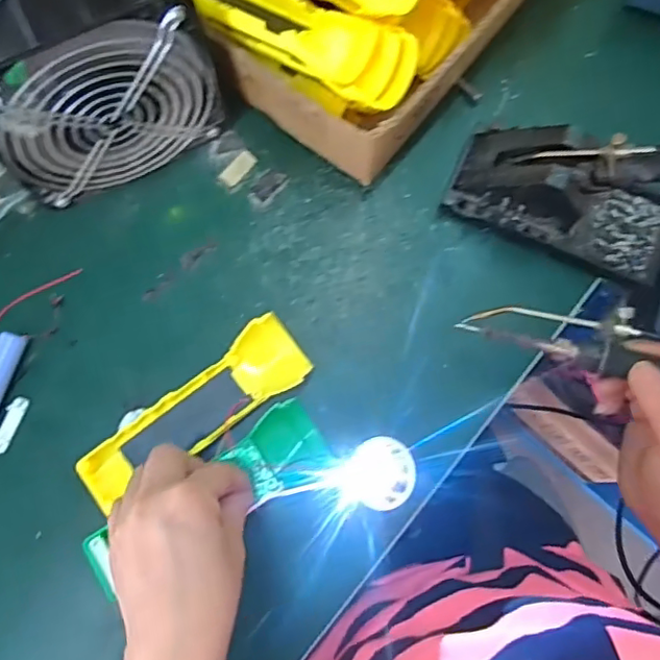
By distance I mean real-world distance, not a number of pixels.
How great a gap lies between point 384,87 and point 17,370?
0.320m

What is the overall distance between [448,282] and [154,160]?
0.239 metres

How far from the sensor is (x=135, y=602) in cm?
29.8

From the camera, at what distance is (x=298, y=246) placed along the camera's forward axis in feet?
1.481

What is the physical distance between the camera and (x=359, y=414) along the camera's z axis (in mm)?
423

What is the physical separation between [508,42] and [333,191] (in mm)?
199

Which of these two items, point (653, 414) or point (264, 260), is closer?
point (653, 414)

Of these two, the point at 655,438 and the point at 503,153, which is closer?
the point at 655,438

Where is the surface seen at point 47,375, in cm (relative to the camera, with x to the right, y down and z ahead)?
(-20.1, 3.2, 42.6)

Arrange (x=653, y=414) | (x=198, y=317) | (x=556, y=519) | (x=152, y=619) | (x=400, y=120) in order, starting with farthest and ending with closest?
(x=556, y=519) > (x=198, y=317) > (x=400, y=120) > (x=653, y=414) > (x=152, y=619)

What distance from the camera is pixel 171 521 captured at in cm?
30.0

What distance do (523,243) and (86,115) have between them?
318mm

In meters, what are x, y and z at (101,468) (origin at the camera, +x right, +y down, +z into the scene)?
(-0.153, 0.093, 0.404)

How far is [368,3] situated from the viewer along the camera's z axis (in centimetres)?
37.8

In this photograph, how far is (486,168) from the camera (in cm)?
43.2

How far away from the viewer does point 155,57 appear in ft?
1.162

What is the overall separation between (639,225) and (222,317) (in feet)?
1.050

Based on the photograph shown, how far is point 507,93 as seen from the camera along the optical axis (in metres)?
0.480

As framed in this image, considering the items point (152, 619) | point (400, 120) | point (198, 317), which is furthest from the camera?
point (198, 317)

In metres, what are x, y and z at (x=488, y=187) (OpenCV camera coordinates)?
(0.112, -0.101, 0.423)

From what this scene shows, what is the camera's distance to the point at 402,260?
450 millimetres

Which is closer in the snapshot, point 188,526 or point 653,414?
point 188,526

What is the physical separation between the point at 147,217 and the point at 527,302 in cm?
29.0
